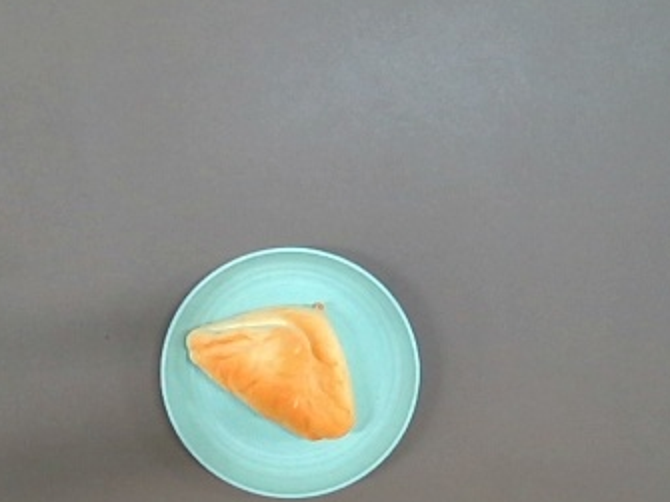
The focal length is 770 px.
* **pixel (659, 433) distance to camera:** 62.8 cm
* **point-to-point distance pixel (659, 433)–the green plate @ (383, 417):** 22.9 cm
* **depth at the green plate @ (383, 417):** 60.5 cm
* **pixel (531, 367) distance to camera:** 61.8 cm
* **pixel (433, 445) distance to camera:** 62.0 cm
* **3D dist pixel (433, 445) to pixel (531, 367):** 10.1 cm
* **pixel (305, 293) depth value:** 59.8 cm
